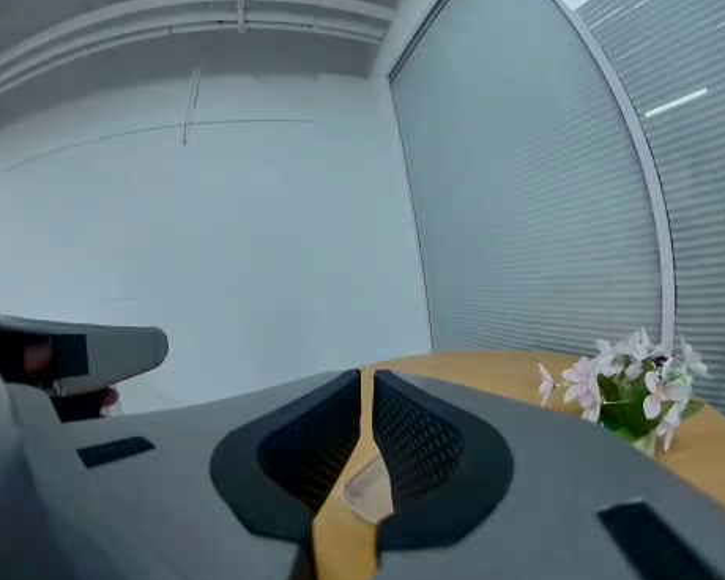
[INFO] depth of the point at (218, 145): 1114 mm
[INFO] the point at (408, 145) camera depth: 1150 mm
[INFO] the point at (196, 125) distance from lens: 1063 mm
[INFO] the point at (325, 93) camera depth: 1288 mm
